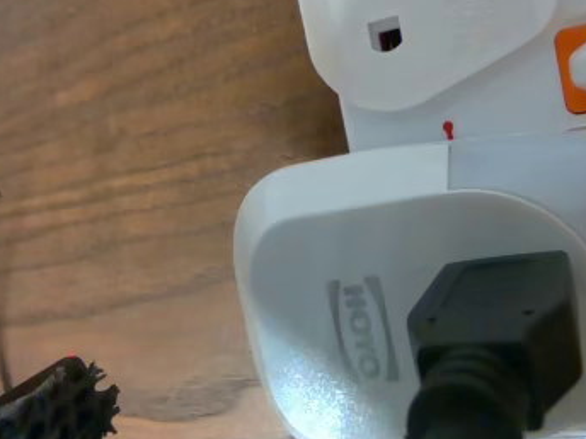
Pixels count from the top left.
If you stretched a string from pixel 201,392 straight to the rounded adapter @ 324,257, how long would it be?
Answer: 10.5cm
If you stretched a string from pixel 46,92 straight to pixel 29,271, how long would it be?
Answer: 5.9cm
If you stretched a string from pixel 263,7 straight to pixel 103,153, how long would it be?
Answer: 6.7cm
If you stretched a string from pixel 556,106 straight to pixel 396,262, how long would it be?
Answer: 4.5cm
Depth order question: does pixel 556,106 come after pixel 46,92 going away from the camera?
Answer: no
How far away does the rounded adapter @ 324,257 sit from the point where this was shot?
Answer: 8.2cm
